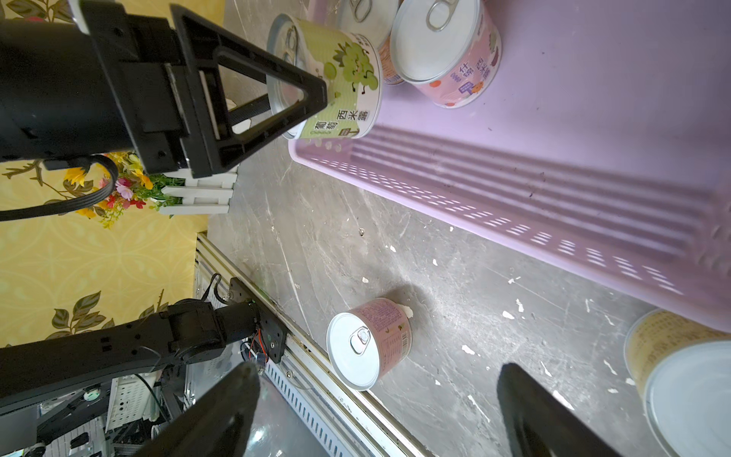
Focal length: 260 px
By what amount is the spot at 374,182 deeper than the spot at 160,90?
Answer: With the spot at 160,90 set to zero depth, the spot at 374,182 sits at 11.9 cm.
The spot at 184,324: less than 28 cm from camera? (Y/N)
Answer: N.
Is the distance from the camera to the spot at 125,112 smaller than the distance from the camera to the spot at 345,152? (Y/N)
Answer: Y.
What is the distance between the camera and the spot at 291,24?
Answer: From where the picture was taken, the spot at 291,24 is about 16.8 cm away.
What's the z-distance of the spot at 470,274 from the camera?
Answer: The estimated depth of the spot at 470,274 from the camera is 25.5 cm.
